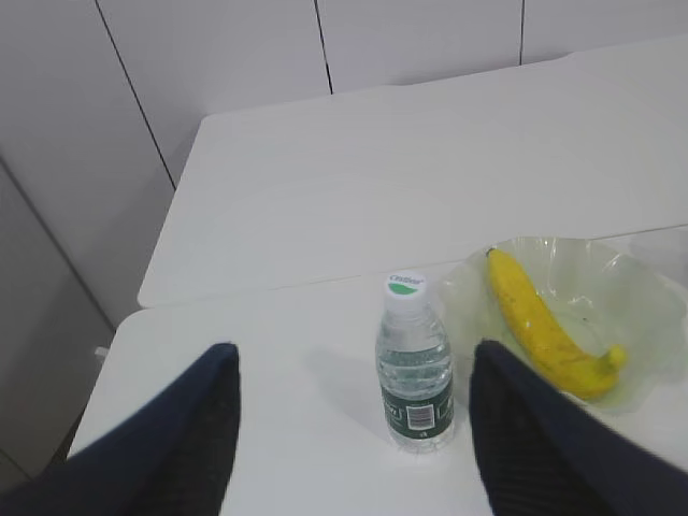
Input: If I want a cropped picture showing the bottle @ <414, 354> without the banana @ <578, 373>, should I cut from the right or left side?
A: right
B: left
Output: A
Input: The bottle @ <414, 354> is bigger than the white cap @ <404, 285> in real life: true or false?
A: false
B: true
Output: B
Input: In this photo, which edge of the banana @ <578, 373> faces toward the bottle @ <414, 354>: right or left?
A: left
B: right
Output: A
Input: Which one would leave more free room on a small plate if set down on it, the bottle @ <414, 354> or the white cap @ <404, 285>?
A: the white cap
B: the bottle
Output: A
